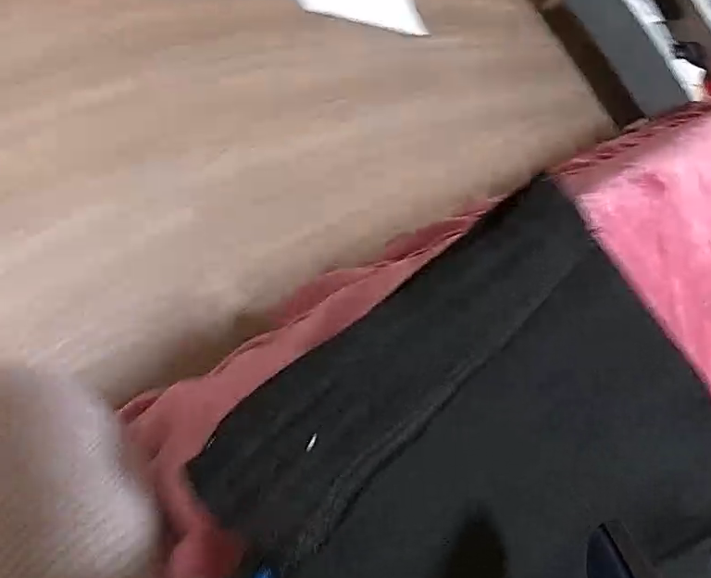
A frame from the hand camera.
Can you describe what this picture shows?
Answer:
A piece of dark fabric that looks like clothing lies on pink cloth, beside a light brown wood-look surface.
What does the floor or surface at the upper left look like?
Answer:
Light brown with a wood-like grain
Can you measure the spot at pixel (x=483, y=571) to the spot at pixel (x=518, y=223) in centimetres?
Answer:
roughly 11.7 centimetres
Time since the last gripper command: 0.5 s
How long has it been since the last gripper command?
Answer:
It has been 0.5 s since the last gripper command.
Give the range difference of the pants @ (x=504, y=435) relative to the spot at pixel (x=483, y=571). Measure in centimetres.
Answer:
2.1 centimetres more distance.
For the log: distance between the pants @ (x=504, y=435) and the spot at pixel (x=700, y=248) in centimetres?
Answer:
Estimated: 29.9 centimetres.
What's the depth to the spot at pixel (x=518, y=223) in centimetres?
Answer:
That's 19.2 centimetres.
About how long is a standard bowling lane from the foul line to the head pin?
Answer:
It is 60 feet, or about 18.3 metres, long.
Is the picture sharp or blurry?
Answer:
Somewhat blurry, as if from motion
